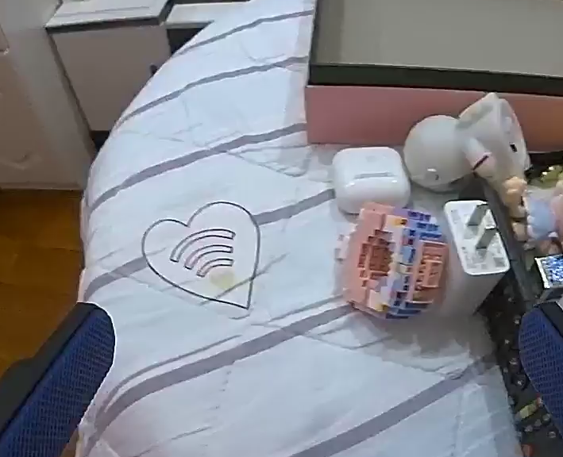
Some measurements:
The estimated depth of the pink block model @ <396, 263> from the camera is 21 centimetres.
The black remote @ <523, 359> appears at a camera distance of 10 centimetres.
In terms of distance to the camera, between the white charger @ <476, 259> and the white earbud case @ <370, 176> the larger belongs to the white earbud case.
Seen from the camera, of the spot at <74, 32> and the white round toy @ <452, 144> the further one is the spot at <74, 32>.
The spot at <47, 313> sits 106 centimetres from the camera.
Seen from the camera, the spot at <248, 205> lies at a depth of 28 centimetres.
